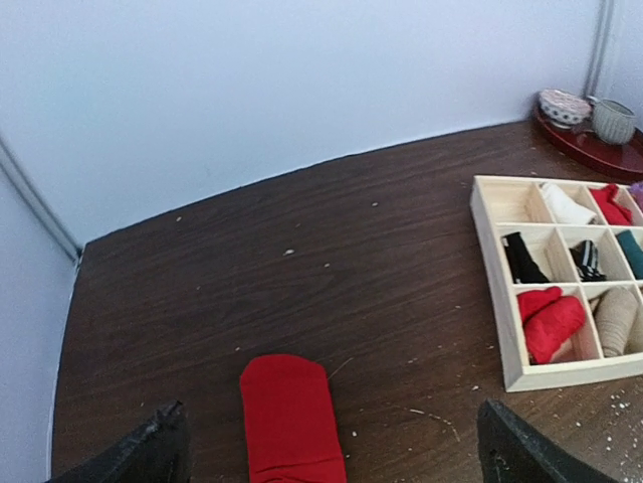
What's farther from the viewpoint: point column 450, row 152 or point column 622, row 274? -> point column 450, row 152
What's farther from the viewpoint: point column 551, row 428 or point column 71, row 194? -> point column 71, row 194
What's farther from the viewpoint: point column 476, row 117 or point column 56, row 227? -> point column 476, row 117
Camera-to-point column 499, row 277 range (centimeters)? -> 32.1 cm
Quick check: how far is point column 499, row 277 from point column 56, row 227 (centimeters)? -> 68.8 cm
Checking: how far is point column 476, row 117 from point column 450, row 152 (centimeters)? -> 13.9 cm
Using depth, how far is point column 551, row 428 from point column 622, row 274 (centimeters)? -> 19.6 cm
